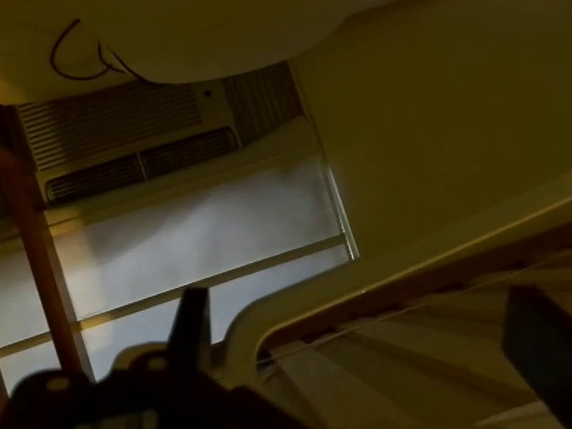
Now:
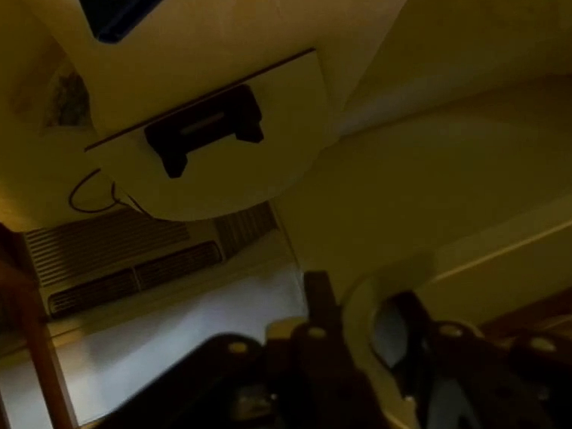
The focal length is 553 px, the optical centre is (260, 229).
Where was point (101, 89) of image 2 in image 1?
out of view
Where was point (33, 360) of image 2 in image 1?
[26, 251]
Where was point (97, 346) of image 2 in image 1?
[98, 237]
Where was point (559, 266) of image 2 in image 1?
out of view
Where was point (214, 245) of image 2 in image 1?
[230, 131]
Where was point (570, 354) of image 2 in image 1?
on the gripper
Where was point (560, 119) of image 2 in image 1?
out of view
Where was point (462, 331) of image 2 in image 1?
on the gripper
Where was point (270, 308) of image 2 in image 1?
[290, 207]
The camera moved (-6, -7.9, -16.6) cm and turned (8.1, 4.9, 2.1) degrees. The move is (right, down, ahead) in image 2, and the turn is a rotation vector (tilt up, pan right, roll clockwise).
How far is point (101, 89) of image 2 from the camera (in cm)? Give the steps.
Same point in image 1: out of view, so can't triangulate
Estimated depth ≈ 59.8 cm
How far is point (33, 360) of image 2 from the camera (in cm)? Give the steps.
Same point in image 1: (26, 251)
Lens distortion: small
With the camera's turn undone = (26, 251) rotated by (-8.1, -4.9, -2.1) degrees = (-34, 343)
Disparity in x = -34 - 33 = -67 px
Pixels from centre = -34 - 260 = -294 px
Depth = (focal length * move right - pixels from centre * move ahead) / disparity = (553 * (-6) - (-294) * (-16.6)) / (-67) = (-3318 - 4880.4) / (-67) = -8198.4 / (-67) = 122.4 cm
